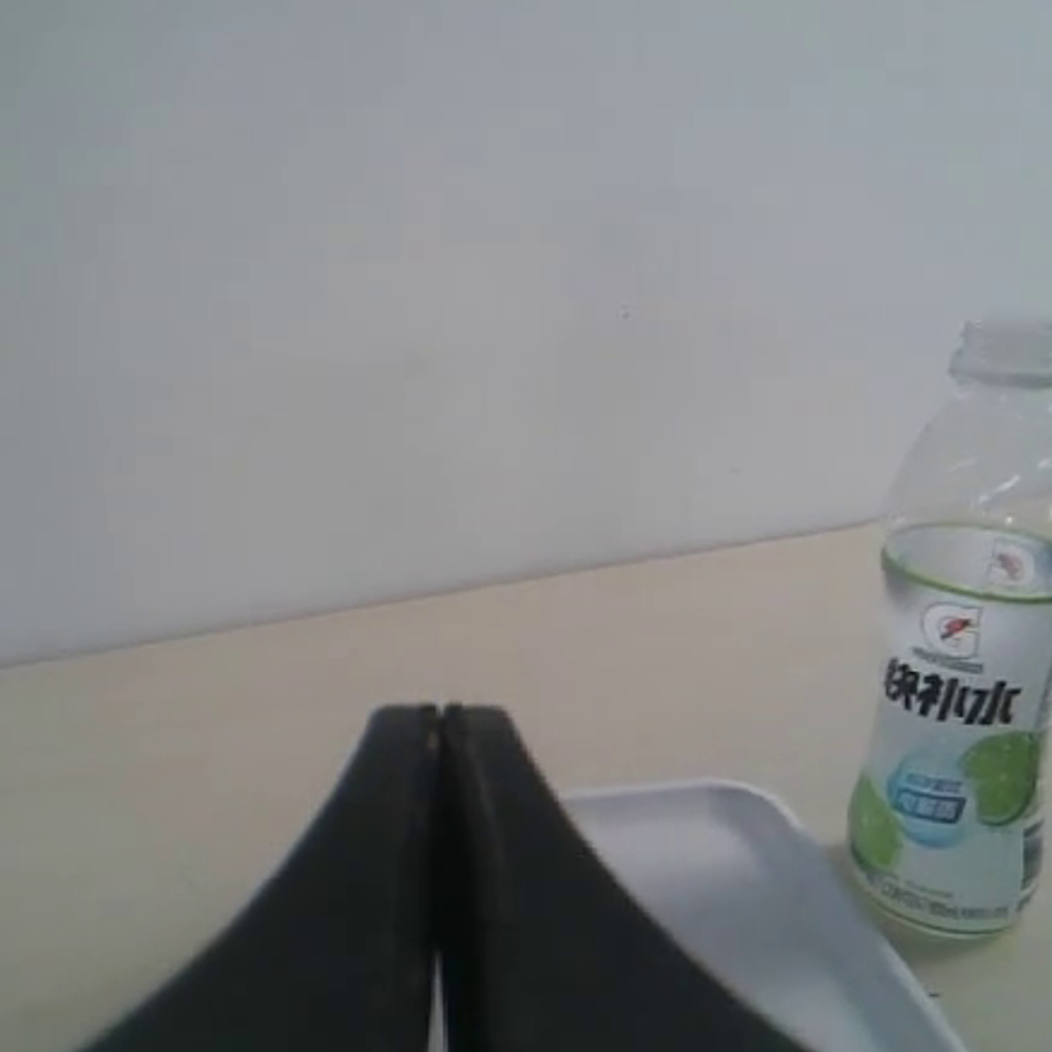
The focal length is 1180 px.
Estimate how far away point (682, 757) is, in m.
0.565
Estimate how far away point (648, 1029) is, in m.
0.066
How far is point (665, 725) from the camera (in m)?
0.591
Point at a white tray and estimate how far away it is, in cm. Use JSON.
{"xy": [713, 855], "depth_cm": 49.4}
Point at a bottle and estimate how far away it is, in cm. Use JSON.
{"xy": [997, 506], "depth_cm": 39.9}
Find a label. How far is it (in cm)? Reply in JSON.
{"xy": [949, 790], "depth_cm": 43.0}
